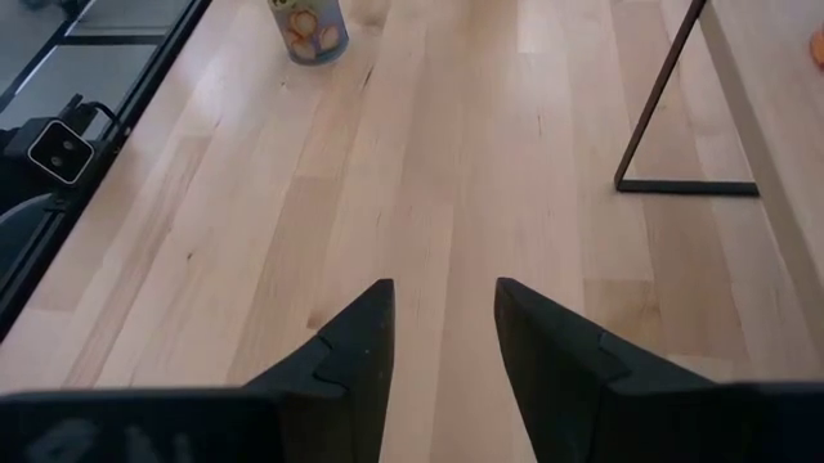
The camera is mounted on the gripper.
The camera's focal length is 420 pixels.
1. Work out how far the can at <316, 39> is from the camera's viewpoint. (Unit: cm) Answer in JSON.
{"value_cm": 41.0}
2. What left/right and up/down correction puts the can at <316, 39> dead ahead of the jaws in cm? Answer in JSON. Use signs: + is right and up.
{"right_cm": -10.6, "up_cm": 9.1}
